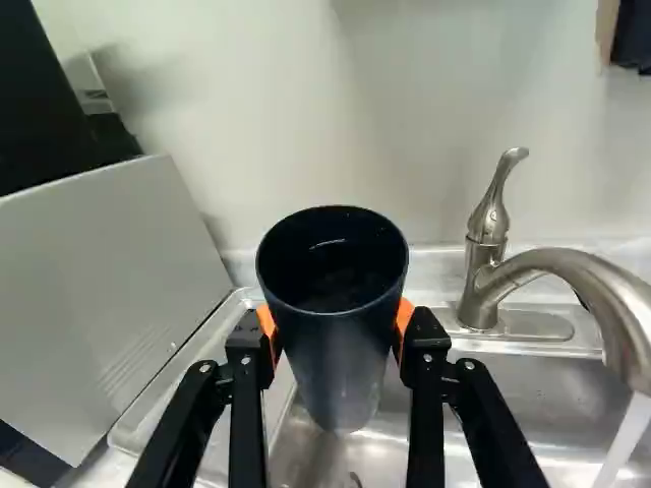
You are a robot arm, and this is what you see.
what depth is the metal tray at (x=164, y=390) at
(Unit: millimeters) 376 mm
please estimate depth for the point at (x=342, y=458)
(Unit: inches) 16.8 in
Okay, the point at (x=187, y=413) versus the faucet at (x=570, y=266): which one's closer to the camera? The point at (x=187, y=413)
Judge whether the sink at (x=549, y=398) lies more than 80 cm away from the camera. No
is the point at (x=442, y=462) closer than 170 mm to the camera Yes
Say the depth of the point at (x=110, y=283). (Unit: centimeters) 31.8 cm
